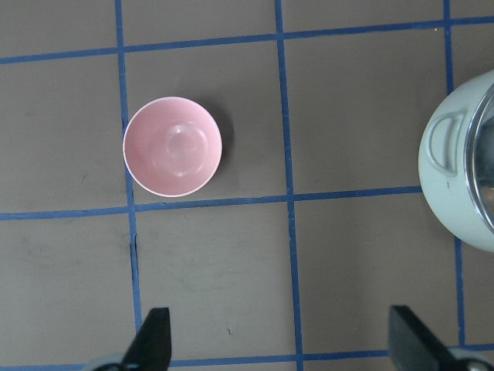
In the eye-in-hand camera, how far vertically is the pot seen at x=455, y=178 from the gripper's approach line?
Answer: 0.040 m up
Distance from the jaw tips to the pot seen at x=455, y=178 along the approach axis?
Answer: 0.253 m
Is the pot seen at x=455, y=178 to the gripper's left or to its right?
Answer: right
